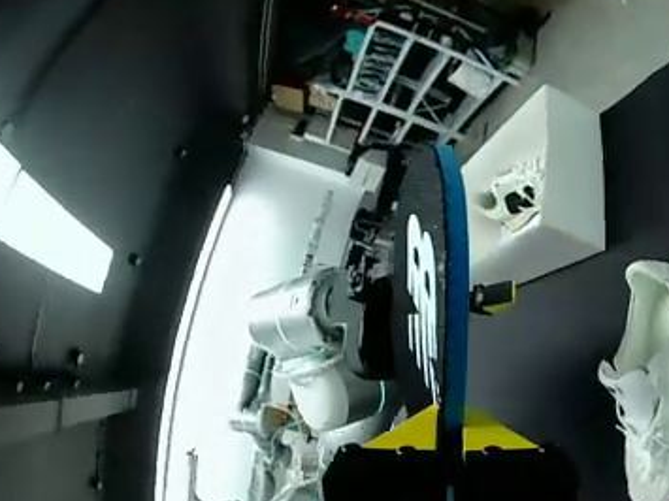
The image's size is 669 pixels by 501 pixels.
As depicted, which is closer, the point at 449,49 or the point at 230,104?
the point at 449,49

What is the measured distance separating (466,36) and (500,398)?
3.23 meters

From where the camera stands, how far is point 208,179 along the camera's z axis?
5054 millimetres

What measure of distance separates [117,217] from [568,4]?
15.770ft

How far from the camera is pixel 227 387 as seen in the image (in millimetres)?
4490

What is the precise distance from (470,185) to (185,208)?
182.86 inches

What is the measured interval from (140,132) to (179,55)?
2.955 ft

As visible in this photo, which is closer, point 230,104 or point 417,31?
point 417,31

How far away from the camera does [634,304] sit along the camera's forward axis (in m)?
0.35

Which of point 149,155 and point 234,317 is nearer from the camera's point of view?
point 149,155

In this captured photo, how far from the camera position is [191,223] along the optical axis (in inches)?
192.76

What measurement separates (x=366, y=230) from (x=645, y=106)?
347.3cm

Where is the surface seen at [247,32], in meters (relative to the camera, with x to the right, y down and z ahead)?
(-1.118, -2.357, 3.886)

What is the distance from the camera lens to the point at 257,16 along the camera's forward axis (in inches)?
150.05

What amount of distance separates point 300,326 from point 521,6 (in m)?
4.50

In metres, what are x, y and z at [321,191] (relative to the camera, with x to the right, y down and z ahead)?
(-0.187, -0.761, 5.120)

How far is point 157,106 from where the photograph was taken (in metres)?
3.81

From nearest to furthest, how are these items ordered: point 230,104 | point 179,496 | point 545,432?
point 545,432
point 179,496
point 230,104

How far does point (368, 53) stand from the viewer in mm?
3452

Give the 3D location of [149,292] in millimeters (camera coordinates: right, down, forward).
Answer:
(-2381, 493, 4619)

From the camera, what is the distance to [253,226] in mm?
5004

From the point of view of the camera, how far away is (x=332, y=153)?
5.20 meters

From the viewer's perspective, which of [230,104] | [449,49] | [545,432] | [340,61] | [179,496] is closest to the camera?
[545,432]
